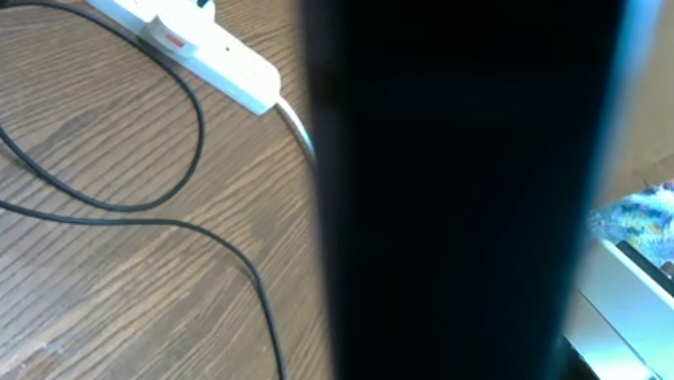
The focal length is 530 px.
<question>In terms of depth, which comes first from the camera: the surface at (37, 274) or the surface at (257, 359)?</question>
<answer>the surface at (37, 274)</answer>
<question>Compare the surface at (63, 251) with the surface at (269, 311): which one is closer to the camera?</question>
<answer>the surface at (63, 251)</answer>
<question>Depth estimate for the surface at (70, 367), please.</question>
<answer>390 millimeters</answer>
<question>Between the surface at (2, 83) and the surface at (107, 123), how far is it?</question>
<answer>78 millimeters</answer>
